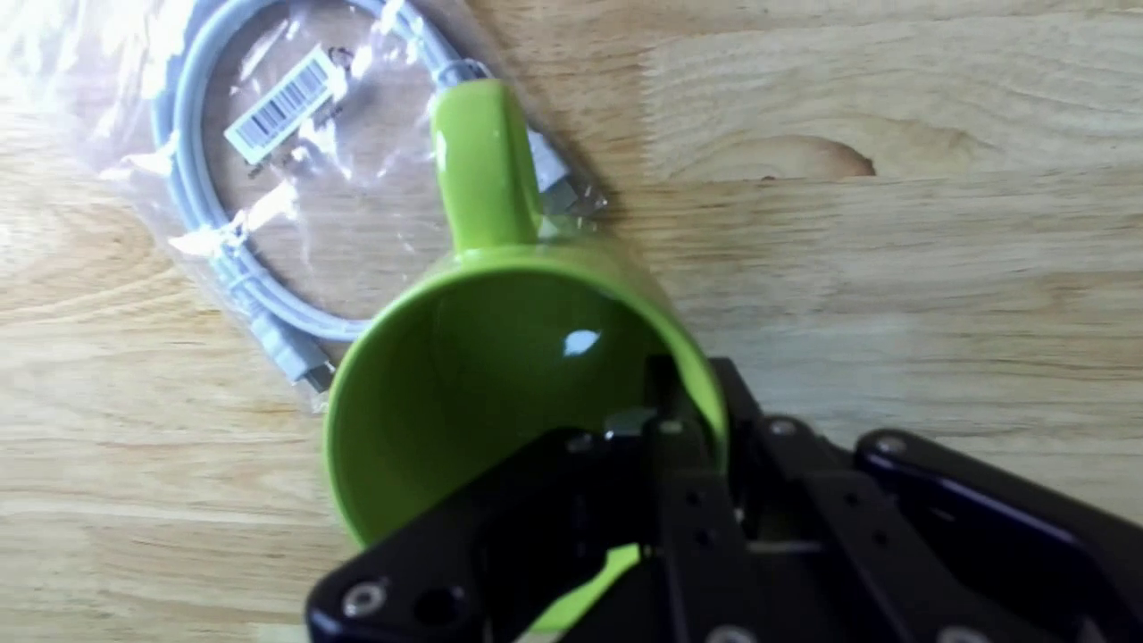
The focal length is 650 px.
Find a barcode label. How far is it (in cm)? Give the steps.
Pixel: (299, 95)
Endpoints: (238, 150), (333, 63)
Size in the image = √((333 - 238)² + (150 - 63)²) = 129 px
Actual size ≈ 4.9 cm
Depth = focal length × actual size / size in the image = 650 × 4.9 / 129 = 24.7 cm
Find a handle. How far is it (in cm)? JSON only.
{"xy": [486, 172], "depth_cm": 14.2}
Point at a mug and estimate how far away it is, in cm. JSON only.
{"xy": [502, 355], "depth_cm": 21.8}
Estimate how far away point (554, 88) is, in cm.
24.1
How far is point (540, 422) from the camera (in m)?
0.222
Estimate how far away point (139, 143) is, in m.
0.263
